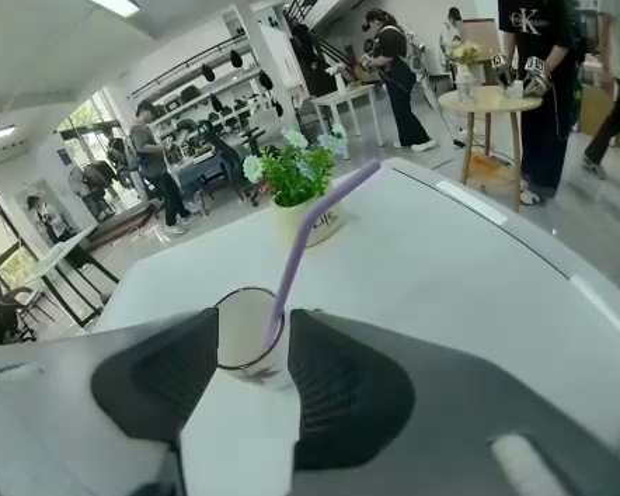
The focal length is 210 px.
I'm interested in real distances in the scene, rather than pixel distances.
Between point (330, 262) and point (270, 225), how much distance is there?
184mm

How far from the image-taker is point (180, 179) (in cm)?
213.2

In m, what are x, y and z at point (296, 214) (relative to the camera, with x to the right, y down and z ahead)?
(-0.020, -0.053, 0.334)

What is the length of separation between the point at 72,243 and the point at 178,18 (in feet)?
11.213

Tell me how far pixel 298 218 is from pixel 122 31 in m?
3.683

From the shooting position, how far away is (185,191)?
2.319 meters

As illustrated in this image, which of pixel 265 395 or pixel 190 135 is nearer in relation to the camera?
pixel 265 395

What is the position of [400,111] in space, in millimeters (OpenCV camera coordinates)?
(1007, -1345, 1929)

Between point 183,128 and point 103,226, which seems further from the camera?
point 103,226

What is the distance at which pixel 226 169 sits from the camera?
2.190 m

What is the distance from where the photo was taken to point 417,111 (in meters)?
2.975

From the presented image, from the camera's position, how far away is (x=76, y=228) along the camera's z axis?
2.930 m

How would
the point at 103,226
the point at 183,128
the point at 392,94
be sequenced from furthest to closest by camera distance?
the point at 103,226, the point at 183,128, the point at 392,94

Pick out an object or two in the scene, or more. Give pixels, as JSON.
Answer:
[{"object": "straw", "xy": [298, 248]}, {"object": "cup", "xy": [247, 337]}]

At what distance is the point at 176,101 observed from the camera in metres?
2.242

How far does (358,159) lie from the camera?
237.9cm

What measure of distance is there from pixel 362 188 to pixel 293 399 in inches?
15.37

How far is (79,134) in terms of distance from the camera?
9.216 feet
